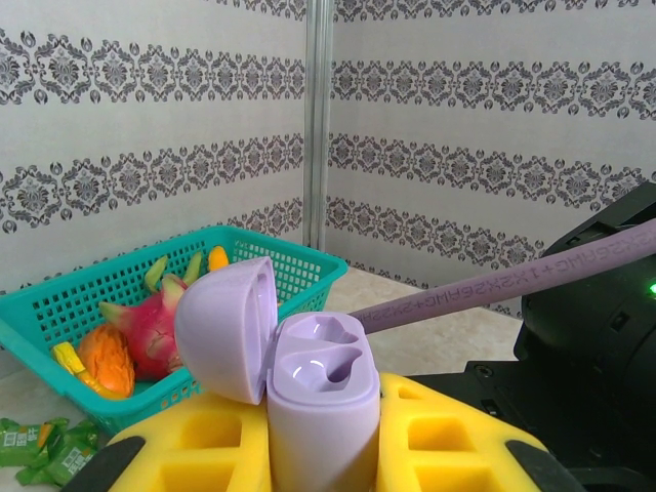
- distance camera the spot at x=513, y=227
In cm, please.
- Around 67.3 centimeters.
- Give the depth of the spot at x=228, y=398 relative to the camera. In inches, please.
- 2.8 inches.
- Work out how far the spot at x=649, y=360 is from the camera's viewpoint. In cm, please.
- About 10.9 centimeters from the camera.
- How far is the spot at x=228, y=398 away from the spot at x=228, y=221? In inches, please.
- Somewhere around 26.2 inches.
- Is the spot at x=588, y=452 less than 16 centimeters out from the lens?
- Yes.
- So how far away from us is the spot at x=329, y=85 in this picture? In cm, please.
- Its depth is about 78.8 centimeters.
